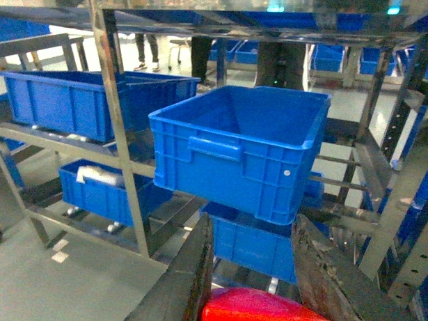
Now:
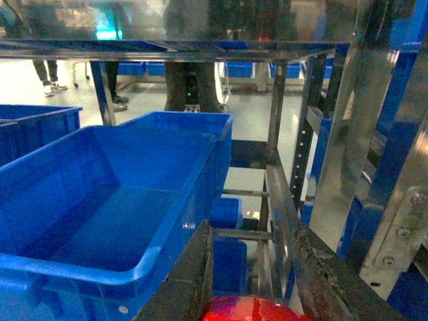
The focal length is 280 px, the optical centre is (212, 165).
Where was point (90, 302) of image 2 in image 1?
[267, 166]
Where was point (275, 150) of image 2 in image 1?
[366, 130]
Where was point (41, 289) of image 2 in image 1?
[243, 152]
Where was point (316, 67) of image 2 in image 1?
[421, 56]
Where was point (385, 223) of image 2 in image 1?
out of view
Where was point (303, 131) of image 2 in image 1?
[398, 115]
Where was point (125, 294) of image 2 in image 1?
[294, 159]
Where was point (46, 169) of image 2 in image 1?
[205, 109]
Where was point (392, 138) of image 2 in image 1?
out of view
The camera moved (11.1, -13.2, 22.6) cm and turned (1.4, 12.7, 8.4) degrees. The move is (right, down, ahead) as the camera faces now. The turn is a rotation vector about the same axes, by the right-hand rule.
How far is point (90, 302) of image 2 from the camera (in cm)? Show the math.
Match in image 1: (267, 166)
Lens distortion: small
Corrected for the turn = (267, 166) rotated by (-1.4, -12.7, -8.4) degrees = (205, 169)
Disparity in y = 169 - 302 = -133 px
Pixels from centre = 169 - 165 = 4 px
Depth = (focal length * move down - pixels from centre * move ahead) / disparity = (280 * (-13.2) - 4 * 22.6) / (-133) = (-3696 - 90.4) / (-133) = -3786.4 / (-133) = 28.5 cm
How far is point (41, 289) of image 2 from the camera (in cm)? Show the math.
Match in image 1: (243, 152)
Lens distortion: small
Corrected for the turn = (243, 152) rotated by (-1.4, -12.7, -8.4) degrees = (179, 159)
Disparity in x = 179 - 41 = 138 px
Pixels from centre = 179 - 212 = -33 px
Depth = (focal length * move right - pixels from centre * move ahead) / disparity = (280 * 11.1 - (-33) * 22.6) / 138 = (3108 - (-745.8)) / 138 = 3853.8 / 138 = 27.9 cm
